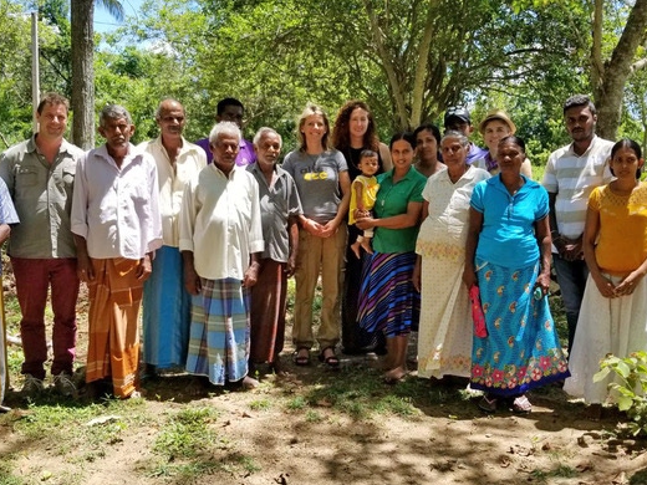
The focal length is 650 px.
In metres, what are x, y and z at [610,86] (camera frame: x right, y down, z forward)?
(3.23, -1.76, 7.48)

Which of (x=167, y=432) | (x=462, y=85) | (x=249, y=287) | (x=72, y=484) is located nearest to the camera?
(x=72, y=484)

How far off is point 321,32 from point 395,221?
8723 millimetres

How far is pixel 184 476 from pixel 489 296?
2232mm

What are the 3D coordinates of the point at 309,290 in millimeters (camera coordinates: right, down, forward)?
(-119, 396, 5370)

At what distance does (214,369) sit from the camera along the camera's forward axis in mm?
4588

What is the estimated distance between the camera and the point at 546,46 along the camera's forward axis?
39.6ft

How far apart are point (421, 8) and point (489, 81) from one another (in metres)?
2.31

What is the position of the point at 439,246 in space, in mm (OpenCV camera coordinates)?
(801, 30, 4528)

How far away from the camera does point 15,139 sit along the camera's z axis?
26.2 metres

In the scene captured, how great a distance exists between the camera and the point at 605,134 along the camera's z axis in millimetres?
7592

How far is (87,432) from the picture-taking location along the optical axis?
3.84 metres

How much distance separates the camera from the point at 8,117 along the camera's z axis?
1020 inches

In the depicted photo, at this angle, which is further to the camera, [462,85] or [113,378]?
[462,85]

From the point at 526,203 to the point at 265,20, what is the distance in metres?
9.69

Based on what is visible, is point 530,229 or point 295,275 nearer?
point 530,229

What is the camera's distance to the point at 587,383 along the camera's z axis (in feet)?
14.1

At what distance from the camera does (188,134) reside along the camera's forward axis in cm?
2511

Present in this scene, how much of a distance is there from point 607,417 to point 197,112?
2064 centimetres

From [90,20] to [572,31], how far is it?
25.7ft

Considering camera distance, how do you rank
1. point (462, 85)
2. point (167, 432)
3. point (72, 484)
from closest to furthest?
1. point (72, 484)
2. point (167, 432)
3. point (462, 85)

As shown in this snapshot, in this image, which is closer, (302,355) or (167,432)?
(167,432)

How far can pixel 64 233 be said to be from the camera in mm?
4295
